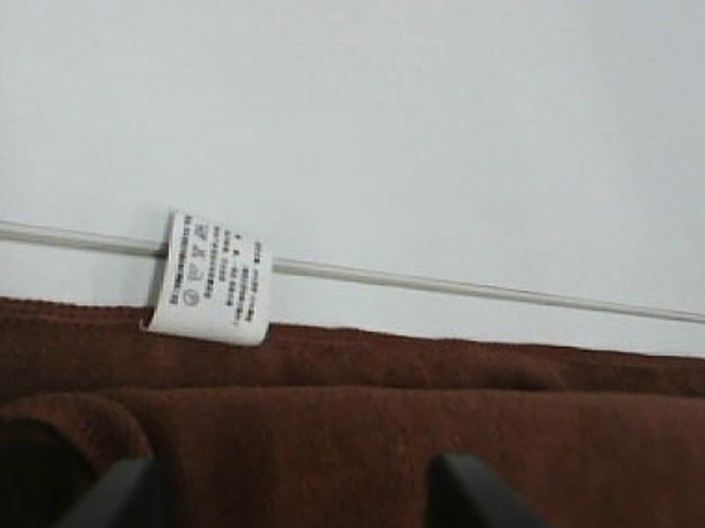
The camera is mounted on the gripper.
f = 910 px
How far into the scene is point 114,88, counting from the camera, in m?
0.228 m.

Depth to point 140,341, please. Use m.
0.204 m.

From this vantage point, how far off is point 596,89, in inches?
14.4 in.

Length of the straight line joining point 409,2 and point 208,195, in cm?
12.3 cm.

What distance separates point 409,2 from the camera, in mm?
316 mm.

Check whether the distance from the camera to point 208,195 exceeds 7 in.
Yes.

